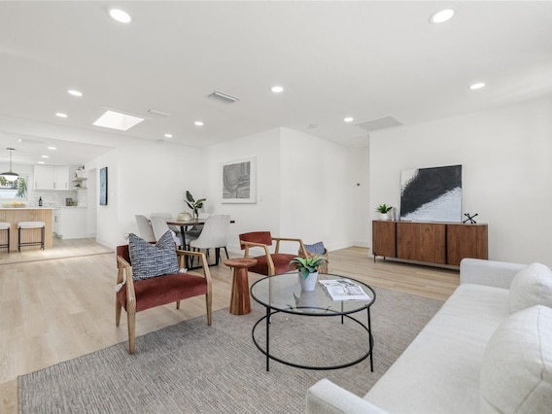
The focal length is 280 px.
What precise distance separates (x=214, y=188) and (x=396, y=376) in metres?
6.22

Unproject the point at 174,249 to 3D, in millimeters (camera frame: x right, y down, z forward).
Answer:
(-963, 401, 2644)

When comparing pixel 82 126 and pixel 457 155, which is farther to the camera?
pixel 82 126

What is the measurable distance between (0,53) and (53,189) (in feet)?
26.5

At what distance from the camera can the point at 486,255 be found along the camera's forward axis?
392 cm

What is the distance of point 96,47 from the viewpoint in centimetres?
260

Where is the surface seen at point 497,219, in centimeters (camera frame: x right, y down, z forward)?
(335, 18, 413)

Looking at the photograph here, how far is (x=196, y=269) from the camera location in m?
4.58

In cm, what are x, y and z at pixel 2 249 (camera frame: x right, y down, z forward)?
(-618, 95, 634)

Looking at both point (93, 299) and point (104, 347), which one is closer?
point (104, 347)

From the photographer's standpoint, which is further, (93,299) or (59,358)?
(93,299)

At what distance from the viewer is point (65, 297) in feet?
10.6

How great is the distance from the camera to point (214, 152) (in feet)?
22.6

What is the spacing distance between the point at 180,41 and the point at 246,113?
6.45 ft

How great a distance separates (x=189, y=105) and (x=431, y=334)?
4.07 meters

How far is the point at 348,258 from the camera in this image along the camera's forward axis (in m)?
5.46

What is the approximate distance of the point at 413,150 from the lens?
4.95 m

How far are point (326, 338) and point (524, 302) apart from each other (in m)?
1.32

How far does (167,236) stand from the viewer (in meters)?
2.66

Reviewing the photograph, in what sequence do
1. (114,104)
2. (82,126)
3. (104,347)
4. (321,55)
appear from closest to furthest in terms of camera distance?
(104,347)
(321,55)
(114,104)
(82,126)

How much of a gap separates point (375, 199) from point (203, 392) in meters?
4.64

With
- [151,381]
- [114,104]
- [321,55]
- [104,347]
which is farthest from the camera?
[114,104]

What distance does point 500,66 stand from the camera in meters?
2.89
